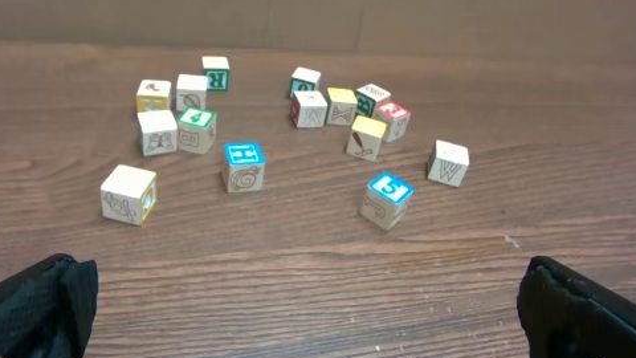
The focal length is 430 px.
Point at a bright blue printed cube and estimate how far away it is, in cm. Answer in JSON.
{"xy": [387, 192], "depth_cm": 35.0}
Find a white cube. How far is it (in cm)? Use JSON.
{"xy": [127, 188], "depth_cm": 31.0}
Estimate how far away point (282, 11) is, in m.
0.624
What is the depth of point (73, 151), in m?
0.382
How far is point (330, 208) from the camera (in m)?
0.368
